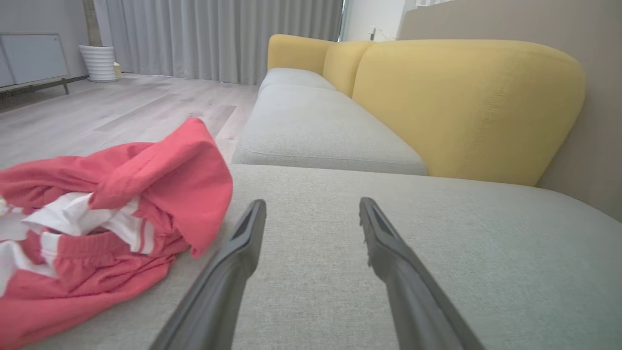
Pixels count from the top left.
- Could you estimate how far the surface at 114,40 is from the camera? No need to be exact. Don't use digits.
- One hundred seventeen inches.
- What's the extra depth of the surface at 79,317 beyond the surface at 404,275? No need to be exact. Don't use digits.
- Four inches.
- In terms of depth, which comes first from the camera: the surface at 515,274 or the surface at 242,70?
- The surface at 515,274.
